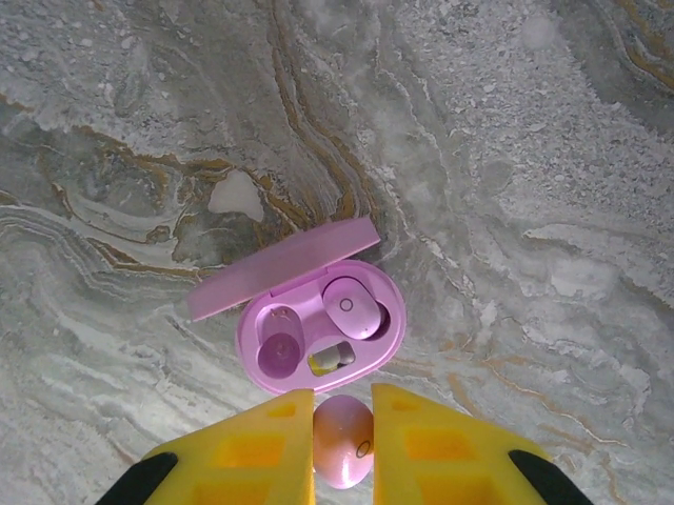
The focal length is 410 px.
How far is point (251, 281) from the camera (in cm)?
10.4
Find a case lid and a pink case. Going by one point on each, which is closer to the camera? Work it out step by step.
Case lid: pixel (308, 251), depth ≈ 10.7 cm
Pink case: pixel (286, 325), depth ≈ 14.0 cm
Depths: 10.7 < 14.0
Answer: case lid
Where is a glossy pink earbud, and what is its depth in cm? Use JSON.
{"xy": [342, 420], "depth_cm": 8.9}
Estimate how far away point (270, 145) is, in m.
0.155
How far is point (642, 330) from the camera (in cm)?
15.3
